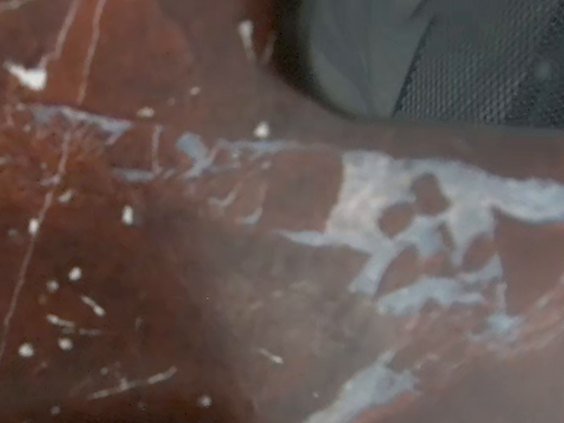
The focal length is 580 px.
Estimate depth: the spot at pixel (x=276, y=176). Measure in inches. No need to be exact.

Approximately 3 inches

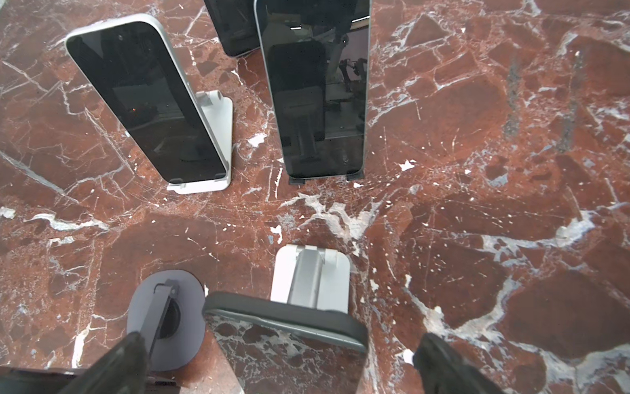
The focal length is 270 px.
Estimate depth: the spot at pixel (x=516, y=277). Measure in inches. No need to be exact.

Approximately 10 inches

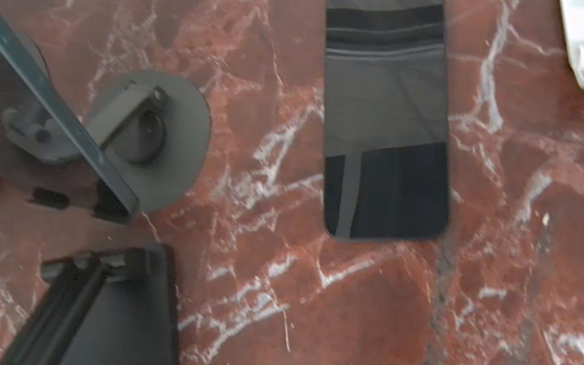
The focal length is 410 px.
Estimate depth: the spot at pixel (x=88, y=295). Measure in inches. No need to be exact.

Approximately 9 inches

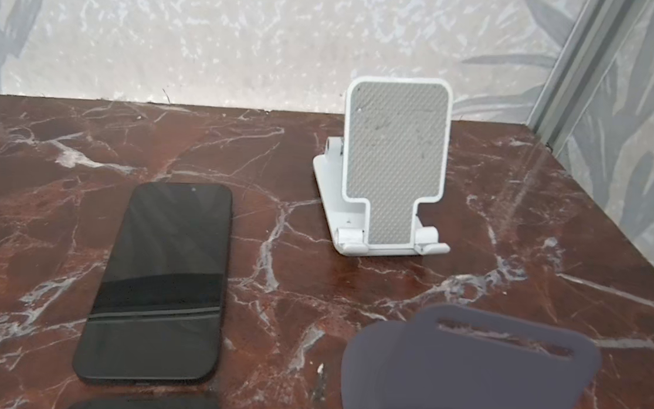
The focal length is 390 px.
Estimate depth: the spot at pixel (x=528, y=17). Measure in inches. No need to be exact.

Approximately 17 inches

